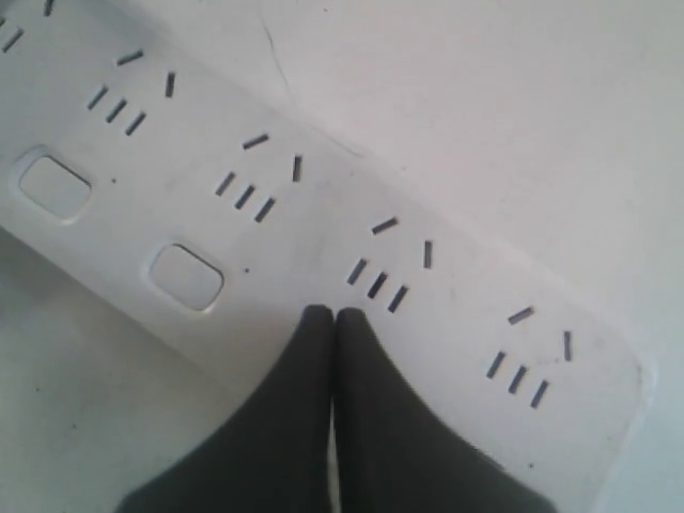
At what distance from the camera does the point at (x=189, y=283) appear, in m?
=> Estimated at 0.139m.
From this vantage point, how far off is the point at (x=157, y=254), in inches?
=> Estimated at 5.5in.
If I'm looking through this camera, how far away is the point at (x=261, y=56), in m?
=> About 0.184m from the camera.
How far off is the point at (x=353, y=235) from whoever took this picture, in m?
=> 0.144m or so.
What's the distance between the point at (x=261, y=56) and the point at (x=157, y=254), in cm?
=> Estimated: 8.3cm.
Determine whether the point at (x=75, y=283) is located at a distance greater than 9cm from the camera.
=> Yep
